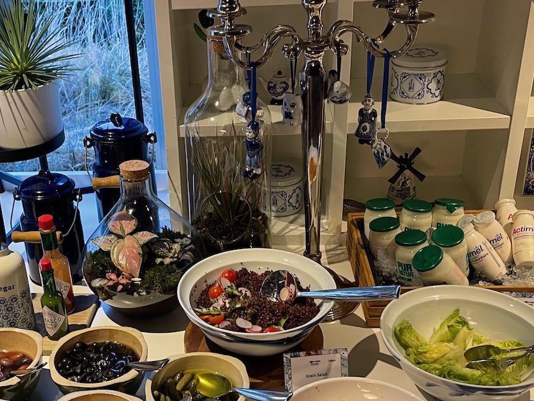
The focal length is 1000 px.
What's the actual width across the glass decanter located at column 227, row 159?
0.14 metres

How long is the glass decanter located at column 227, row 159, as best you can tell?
I'd say 0.36 metres.

